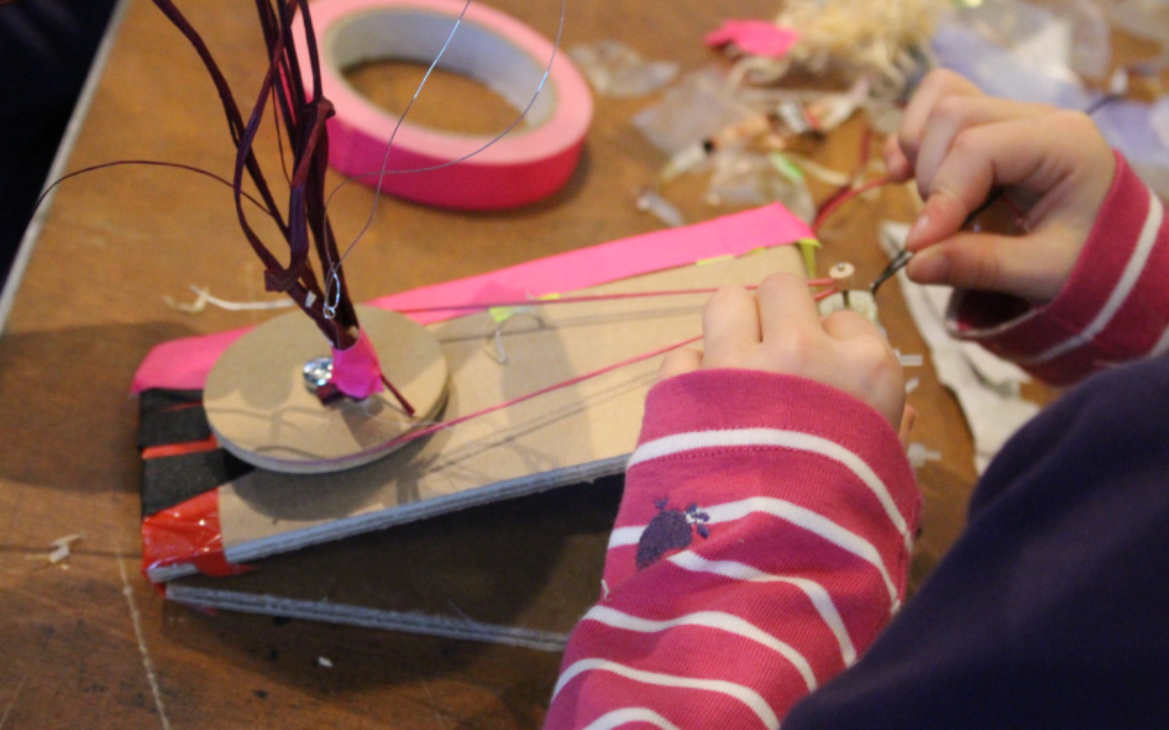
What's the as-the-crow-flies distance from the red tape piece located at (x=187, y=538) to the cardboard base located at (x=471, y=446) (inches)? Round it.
4in.
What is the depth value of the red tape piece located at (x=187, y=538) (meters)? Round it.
0.31m.
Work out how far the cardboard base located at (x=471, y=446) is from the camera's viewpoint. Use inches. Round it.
13in.
